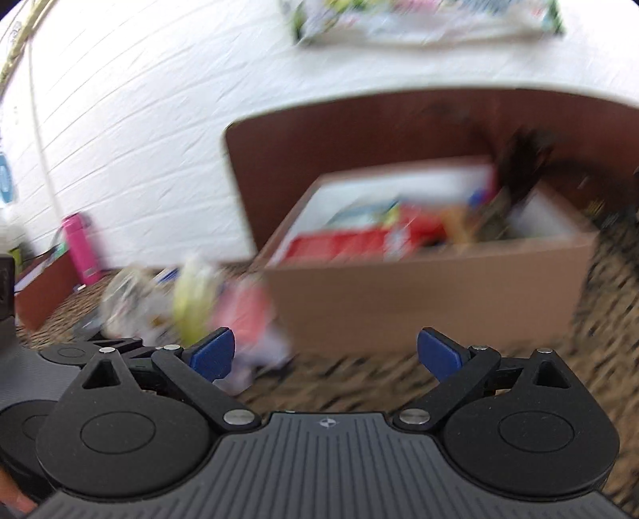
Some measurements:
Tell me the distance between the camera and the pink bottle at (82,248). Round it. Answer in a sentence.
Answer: In camera coordinates, the pink bottle at (82,248) has a depth of 60 centimeters.
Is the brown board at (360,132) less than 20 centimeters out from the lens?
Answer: nope
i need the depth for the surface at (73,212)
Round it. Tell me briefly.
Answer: The surface at (73,212) is at a depth of 62 centimeters.
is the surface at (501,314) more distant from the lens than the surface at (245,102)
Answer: nope
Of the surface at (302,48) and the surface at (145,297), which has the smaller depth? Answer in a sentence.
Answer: Of the two, the surface at (302,48) and the surface at (145,297), the one nearest the camera is the surface at (145,297).
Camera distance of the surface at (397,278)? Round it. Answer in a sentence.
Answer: Relative to the camera, the surface at (397,278) sits at a depth of 23 centimeters.
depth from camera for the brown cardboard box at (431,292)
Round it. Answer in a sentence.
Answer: The brown cardboard box at (431,292) sits 23 centimeters from the camera.
